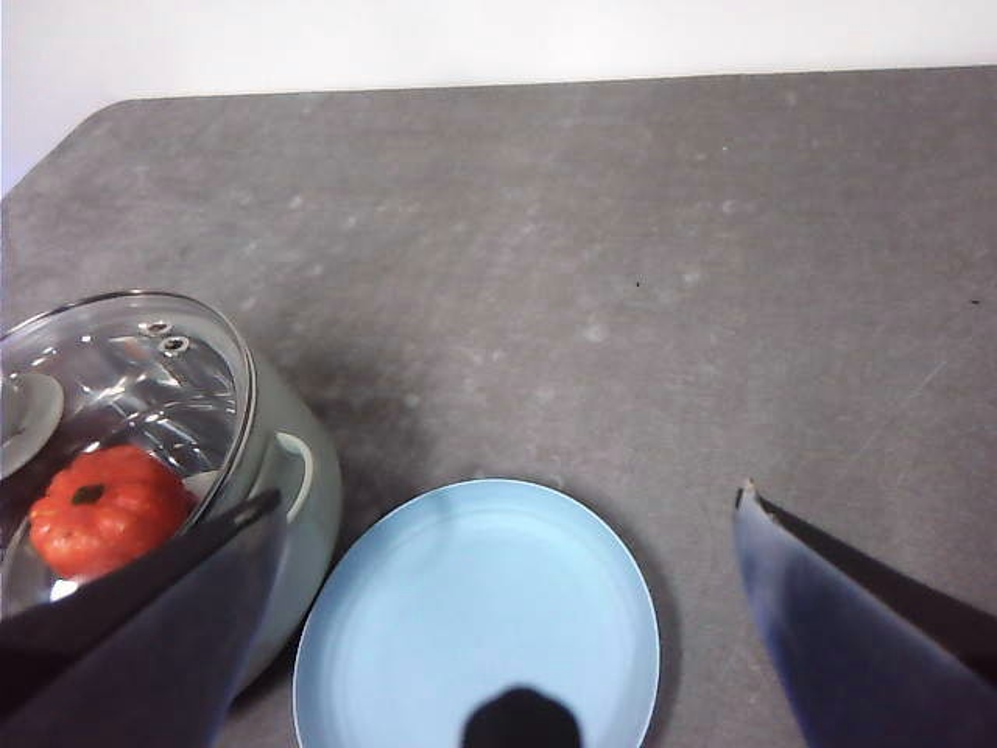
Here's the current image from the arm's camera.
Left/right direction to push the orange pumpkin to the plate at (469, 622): right.
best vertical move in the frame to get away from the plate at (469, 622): up
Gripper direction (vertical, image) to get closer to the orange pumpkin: down.
